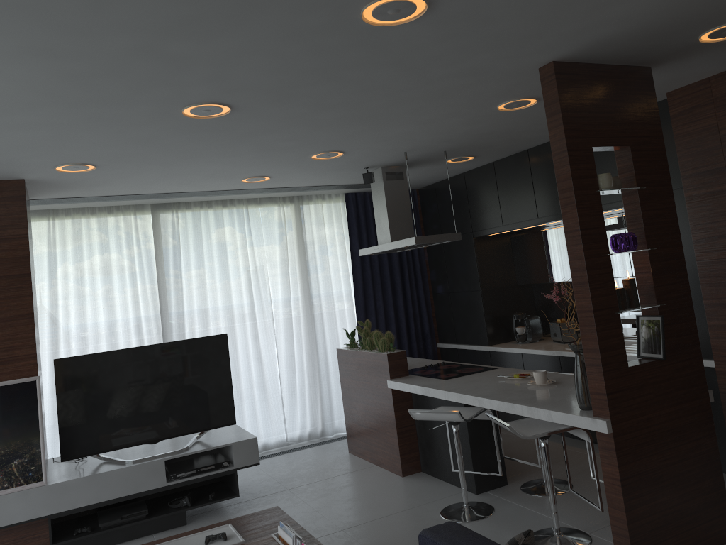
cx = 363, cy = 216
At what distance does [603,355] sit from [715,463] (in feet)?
3.07

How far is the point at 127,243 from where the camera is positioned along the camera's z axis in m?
5.98

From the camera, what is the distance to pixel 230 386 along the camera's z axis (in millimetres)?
4887

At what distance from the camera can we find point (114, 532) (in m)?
4.26

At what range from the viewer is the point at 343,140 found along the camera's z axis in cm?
438

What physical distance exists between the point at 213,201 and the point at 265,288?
41.0 inches

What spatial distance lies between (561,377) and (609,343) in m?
1.24

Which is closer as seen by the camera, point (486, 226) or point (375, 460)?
point (375, 460)

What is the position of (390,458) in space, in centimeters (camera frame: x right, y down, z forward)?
(22, 197, 510)

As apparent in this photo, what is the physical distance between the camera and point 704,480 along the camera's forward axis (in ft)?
10.6

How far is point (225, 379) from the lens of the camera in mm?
4877

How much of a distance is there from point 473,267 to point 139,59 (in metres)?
4.60

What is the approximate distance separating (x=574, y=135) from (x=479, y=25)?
91 cm

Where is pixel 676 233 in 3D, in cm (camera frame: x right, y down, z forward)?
(170, 9, 340)

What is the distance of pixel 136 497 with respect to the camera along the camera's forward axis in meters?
4.30

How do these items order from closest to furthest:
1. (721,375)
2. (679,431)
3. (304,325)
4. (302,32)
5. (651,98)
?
(302,32) → (679,431) → (651,98) → (721,375) → (304,325)

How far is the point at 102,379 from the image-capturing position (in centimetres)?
450

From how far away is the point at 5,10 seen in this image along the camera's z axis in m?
1.99

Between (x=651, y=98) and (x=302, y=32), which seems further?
(x=651, y=98)

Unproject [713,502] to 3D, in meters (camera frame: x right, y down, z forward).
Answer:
(1.81, 1.47, 3.23)

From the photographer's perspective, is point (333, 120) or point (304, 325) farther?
point (304, 325)

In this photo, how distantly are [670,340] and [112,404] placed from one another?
369 centimetres

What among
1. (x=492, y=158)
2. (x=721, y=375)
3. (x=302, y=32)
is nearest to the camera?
(x=302, y=32)
